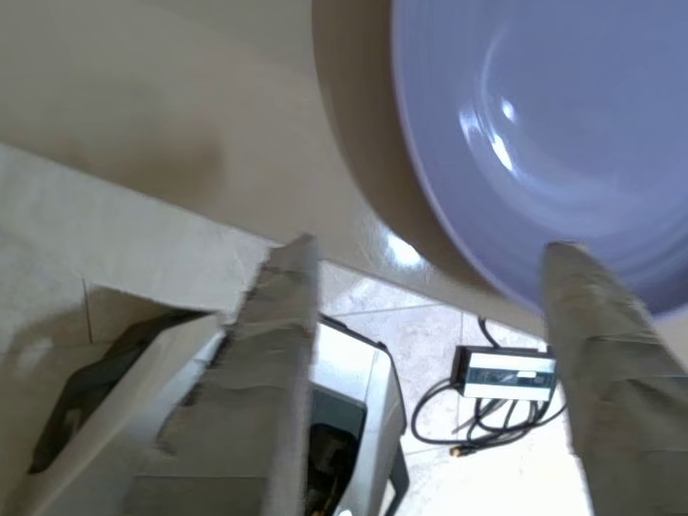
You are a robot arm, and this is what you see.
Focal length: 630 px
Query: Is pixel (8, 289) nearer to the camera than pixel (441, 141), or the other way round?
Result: pixel (441, 141)
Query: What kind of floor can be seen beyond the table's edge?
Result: Light-coloured tiles
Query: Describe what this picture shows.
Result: Two grey, tape-like gripper fingers reach over the edge of a beige table holding a round purple-blue dish, with a black box, a coiled cable and some white and black equipment on the tiled floor below.
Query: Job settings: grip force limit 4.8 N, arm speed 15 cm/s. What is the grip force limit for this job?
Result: The grip force limit is 4.8 N.
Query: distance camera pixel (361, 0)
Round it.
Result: ~0.19 meters
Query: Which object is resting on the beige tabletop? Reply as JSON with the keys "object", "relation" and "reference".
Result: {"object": "purple-blue dish", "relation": "on", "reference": "beige tabletop"}
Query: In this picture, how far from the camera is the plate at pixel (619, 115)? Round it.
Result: ~0.23 meters
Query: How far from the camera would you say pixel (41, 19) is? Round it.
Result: ~0.16 meters
